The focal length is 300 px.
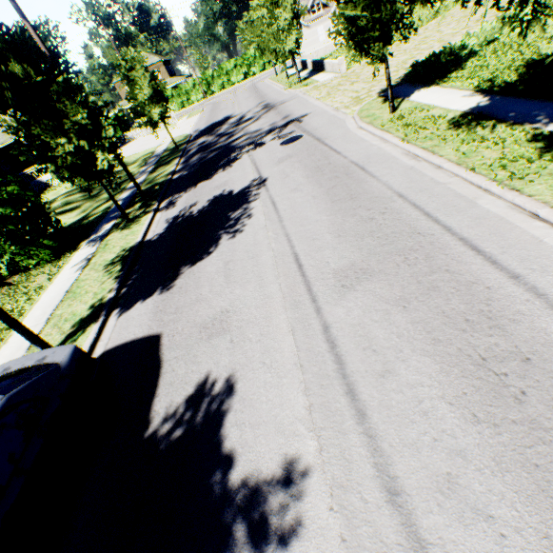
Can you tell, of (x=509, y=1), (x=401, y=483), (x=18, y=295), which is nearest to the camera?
(x=401, y=483)

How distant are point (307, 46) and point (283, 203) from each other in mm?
63672

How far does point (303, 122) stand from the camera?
15243 millimetres

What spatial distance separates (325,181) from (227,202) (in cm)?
350

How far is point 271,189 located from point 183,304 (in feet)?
16.7

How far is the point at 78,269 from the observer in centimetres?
1054

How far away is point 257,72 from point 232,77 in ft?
13.6

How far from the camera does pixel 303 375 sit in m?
4.27

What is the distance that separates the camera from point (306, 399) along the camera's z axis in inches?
157

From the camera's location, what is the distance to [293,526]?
3.00 m

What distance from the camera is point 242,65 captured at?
4953cm

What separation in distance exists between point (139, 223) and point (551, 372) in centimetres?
1254

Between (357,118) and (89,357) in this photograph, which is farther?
(357,118)

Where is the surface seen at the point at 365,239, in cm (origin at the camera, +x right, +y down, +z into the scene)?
(178, -75, 614)

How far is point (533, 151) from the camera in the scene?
6.07 meters

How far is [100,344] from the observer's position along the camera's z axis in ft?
22.1

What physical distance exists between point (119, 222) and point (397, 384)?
1311cm

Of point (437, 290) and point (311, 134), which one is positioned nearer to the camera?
point (437, 290)

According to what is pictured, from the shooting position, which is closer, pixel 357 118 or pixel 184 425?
pixel 184 425

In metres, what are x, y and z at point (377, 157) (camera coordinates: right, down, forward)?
(2.96, -3.49, 8.95)

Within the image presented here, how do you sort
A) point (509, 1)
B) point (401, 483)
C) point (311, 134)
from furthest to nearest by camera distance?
point (311, 134), point (509, 1), point (401, 483)

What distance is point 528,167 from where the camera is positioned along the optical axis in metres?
5.79

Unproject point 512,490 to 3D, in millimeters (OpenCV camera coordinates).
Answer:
(2055, 1865, 2647)
